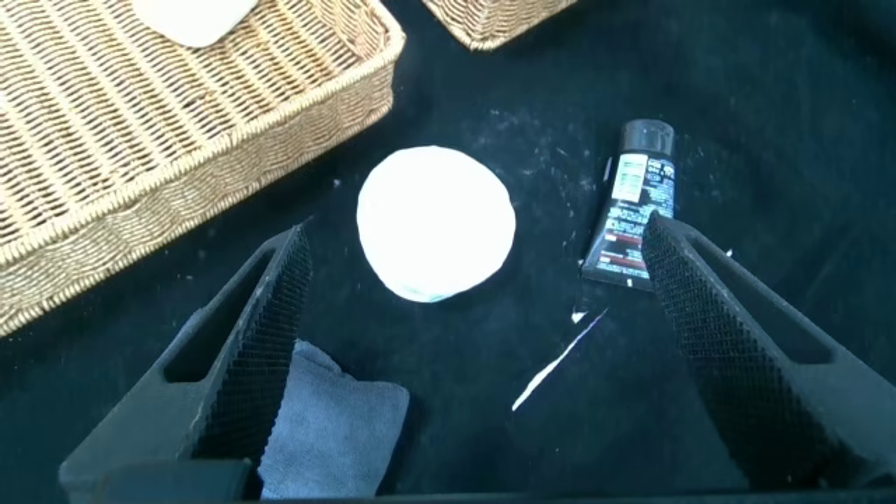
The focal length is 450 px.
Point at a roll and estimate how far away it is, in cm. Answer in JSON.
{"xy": [436, 223], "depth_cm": 29.3}
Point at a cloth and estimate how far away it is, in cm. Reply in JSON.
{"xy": [329, 441], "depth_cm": 23.1}
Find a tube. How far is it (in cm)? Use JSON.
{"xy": [633, 203], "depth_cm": 33.8}
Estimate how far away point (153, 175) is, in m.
0.239
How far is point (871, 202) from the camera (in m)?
0.425
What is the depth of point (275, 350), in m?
0.098
